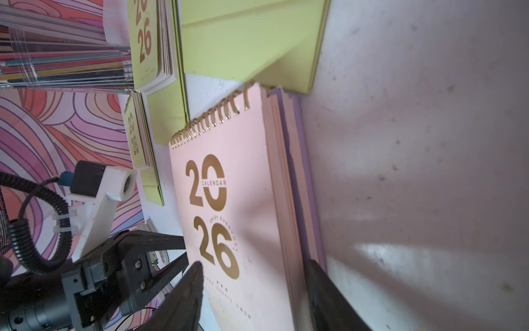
> In the wrist view, how should the gripper be shifted to sit in line with the lavender calendar seen at 304,186?
0.025 meters right / 0.035 meters up.
> What's the distance from my viewpoint to the lavender calendar seen at 304,186?
0.097 meters.
